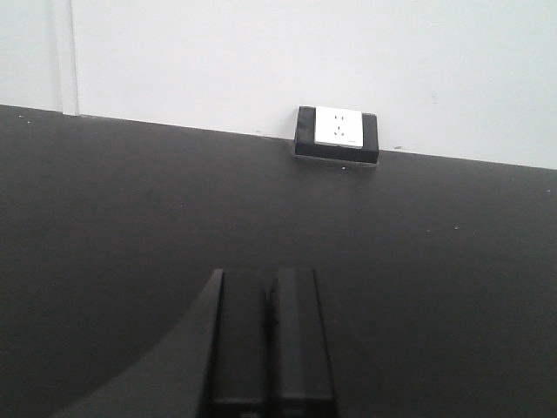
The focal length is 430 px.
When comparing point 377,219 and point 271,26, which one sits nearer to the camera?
point 377,219

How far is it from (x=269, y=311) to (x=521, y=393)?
32.0cm

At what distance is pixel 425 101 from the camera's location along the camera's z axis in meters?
0.807

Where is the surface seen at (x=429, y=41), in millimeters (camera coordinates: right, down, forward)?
(284, -262, 761)

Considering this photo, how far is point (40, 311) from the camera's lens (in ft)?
1.137

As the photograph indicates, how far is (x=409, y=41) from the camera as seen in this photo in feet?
2.500

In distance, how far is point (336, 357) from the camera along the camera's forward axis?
8.3cm

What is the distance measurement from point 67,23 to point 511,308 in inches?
31.34

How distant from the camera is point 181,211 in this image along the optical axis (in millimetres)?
526

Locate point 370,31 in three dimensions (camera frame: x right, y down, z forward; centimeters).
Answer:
(18.0, -27.8, 75.8)

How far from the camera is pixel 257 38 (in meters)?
0.770

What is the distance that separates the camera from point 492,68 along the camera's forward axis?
0.776 m

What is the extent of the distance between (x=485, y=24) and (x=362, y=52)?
210 millimetres

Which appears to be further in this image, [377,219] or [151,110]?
[151,110]

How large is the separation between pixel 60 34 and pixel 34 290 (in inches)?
22.40

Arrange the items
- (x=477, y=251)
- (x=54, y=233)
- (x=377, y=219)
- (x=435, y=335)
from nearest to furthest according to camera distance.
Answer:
(x=435, y=335) → (x=54, y=233) → (x=477, y=251) → (x=377, y=219)

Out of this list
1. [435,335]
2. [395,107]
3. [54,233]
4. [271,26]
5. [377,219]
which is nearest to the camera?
[435,335]

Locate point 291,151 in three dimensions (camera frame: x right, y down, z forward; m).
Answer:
(0.043, -0.069, 0.773)

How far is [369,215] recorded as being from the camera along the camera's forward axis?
1.883 feet

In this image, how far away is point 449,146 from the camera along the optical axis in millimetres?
842

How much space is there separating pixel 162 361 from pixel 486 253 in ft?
1.707

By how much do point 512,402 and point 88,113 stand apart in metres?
0.801

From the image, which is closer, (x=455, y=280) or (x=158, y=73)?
(x=455, y=280)
